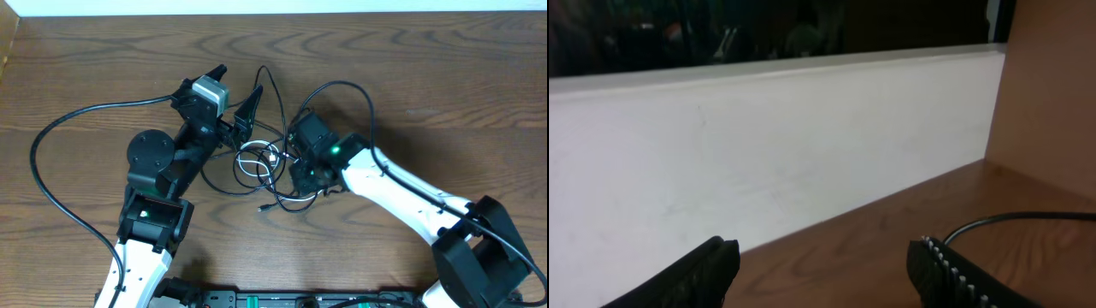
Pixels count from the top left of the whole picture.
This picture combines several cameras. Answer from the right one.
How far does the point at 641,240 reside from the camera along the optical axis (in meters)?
0.47

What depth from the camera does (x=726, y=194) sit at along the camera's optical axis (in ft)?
1.72

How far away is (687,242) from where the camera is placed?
20.26 inches

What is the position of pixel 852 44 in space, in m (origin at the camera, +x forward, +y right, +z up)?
(0.668, 0.067, 0.263)

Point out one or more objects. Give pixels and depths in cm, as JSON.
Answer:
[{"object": "pale ledge", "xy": [806, 62], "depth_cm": 54.7}, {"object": "flat reddish-tan side panel", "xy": [1053, 94], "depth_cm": 76.0}]

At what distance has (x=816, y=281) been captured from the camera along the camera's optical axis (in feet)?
1.72

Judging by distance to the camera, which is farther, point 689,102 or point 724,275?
point 689,102

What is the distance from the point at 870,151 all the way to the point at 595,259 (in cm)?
56.4

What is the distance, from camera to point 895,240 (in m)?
0.62

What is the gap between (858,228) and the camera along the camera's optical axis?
2.181 feet

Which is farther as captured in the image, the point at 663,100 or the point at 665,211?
the point at 665,211

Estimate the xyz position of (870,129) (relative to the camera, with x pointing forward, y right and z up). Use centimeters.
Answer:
(65.7, 10.8, 5.8)

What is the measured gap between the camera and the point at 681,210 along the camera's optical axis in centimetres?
48.9

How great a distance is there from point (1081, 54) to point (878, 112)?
21.46 inches

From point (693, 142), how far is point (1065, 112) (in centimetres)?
92.5

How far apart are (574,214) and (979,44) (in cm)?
109.0

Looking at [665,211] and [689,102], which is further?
[665,211]

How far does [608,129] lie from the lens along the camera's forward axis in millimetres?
395
